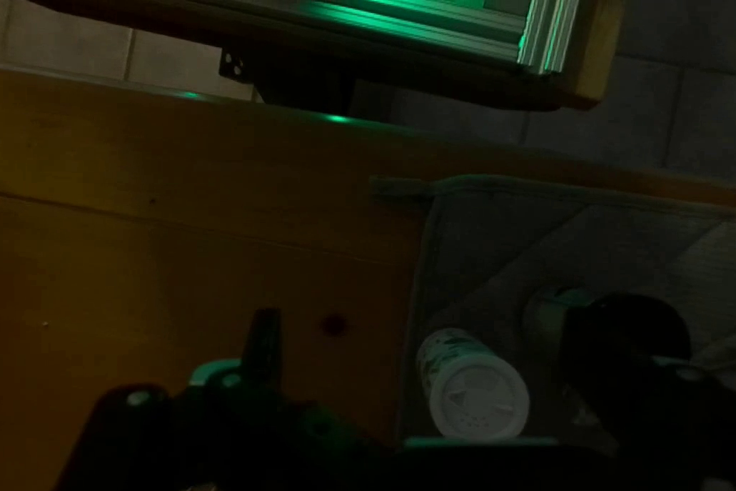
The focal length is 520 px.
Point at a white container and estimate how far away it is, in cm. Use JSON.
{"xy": [476, 394], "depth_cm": 22.3}
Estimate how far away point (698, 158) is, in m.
1.070
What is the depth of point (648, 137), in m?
1.076
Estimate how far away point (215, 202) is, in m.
0.328
